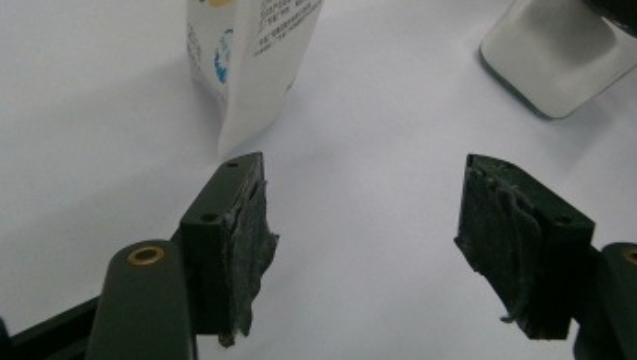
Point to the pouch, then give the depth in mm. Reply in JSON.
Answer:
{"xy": [252, 32], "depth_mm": 117}

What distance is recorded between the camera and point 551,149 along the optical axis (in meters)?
0.234

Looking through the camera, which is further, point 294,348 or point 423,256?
point 423,256

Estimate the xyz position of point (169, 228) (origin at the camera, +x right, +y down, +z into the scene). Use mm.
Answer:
(-54, 18, 146)

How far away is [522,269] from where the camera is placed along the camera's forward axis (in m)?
0.078

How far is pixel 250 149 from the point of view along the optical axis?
0.567 ft

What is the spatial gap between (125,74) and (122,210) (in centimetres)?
6.5

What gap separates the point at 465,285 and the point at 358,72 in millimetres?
121

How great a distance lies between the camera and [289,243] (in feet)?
0.514

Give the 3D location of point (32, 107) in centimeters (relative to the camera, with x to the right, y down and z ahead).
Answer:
(-11.0, -2.8, 15.4)

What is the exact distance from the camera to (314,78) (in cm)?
20.5

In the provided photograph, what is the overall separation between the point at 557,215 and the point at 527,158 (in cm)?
16.9

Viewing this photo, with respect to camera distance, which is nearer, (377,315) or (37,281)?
(37,281)

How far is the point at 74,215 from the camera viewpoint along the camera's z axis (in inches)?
5.47

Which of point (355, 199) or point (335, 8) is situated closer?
point (355, 199)

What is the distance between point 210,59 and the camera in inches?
5.81

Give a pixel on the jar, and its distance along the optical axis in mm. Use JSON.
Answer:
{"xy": [568, 48], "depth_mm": 211}

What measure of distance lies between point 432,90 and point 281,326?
155 mm

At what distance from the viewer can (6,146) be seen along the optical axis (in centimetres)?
14.4
